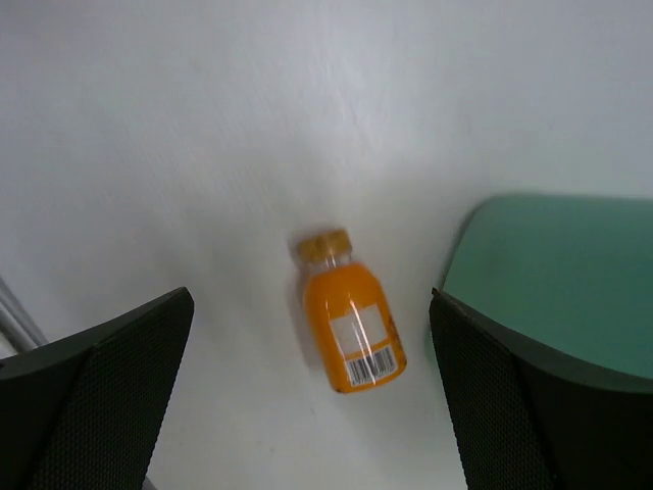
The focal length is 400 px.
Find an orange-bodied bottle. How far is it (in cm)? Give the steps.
Location: (345, 305)
Opposite edges: (321, 235), (373, 386)
Size in pixels = sqrt((373 - 321)^2 + (386 - 235)^2) = 160 px
Physical size: about 11.5 cm
Distance = focal length * physical size / size in pixels = 400 * 11.5 / 160 = 28.8 cm
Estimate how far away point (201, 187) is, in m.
0.31
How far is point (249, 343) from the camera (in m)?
0.34
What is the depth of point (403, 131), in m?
0.32
